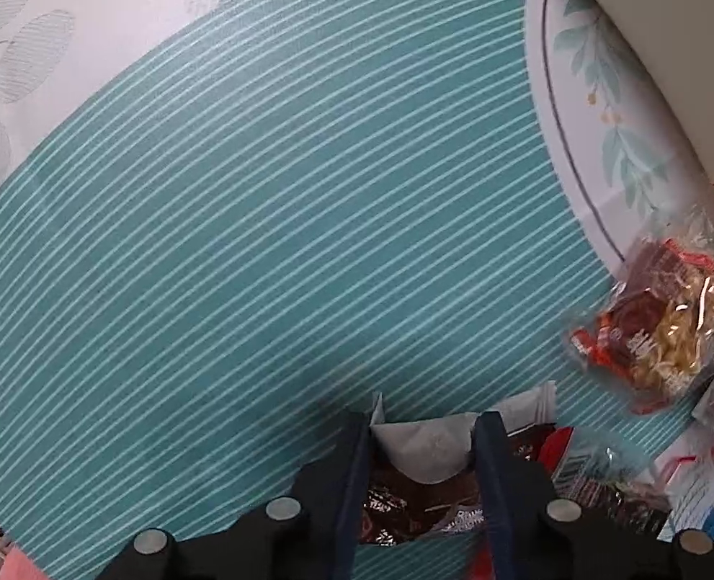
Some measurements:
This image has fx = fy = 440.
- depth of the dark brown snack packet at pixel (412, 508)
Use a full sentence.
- The distance between the lens and the dark brown snack packet at pixel (412, 508) is 11.5 cm.
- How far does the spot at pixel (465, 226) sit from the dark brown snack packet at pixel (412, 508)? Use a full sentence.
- The straight-line distance between the dark brown snack packet at pixel (412, 508) and the spot at pixel (465, 226) is 8.2 cm.
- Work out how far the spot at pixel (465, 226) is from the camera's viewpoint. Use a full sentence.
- In camera coordinates, the spot at pixel (465, 226) has a depth of 12.2 cm.
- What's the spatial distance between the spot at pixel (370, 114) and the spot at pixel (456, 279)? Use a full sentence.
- A string stretched from the spot at pixel (370, 114) to the spot at pixel (456, 279) would measure 5.2 cm.
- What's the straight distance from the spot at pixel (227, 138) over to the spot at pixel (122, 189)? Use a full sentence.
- As the crow flies, the spot at pixel (227, 138) to the spot at pixel (122, 189) is 3.3 cm.
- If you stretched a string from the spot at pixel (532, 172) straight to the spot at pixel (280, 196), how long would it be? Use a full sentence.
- distance from the spot at pixel (532, 172) to the spot at pixel (280, 196) is roughly 7.3 cm
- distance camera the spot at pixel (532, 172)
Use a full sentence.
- The camera is separated from the spot at pixel (532, 172) by 12.2 cm.
